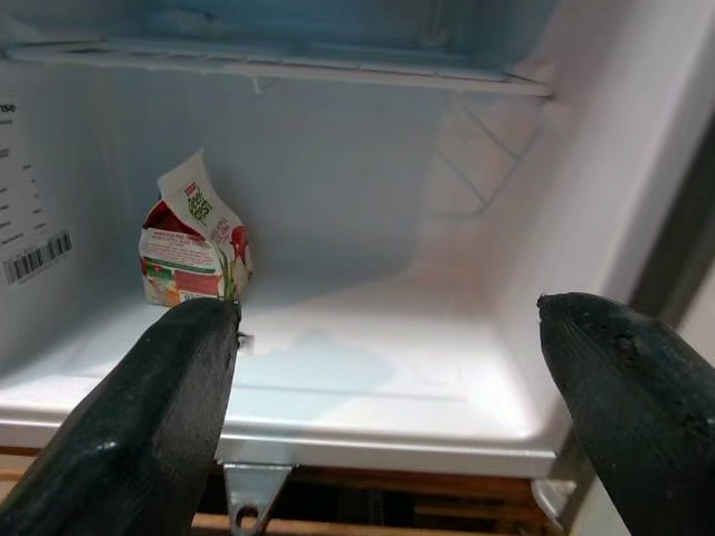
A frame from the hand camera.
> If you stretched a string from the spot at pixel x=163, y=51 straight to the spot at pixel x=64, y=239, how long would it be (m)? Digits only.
0.161
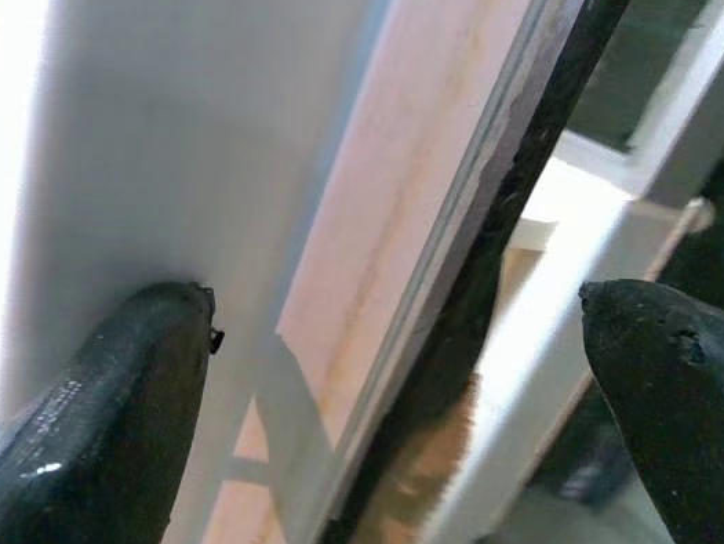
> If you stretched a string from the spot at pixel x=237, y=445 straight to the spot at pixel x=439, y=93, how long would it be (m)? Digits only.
0.091
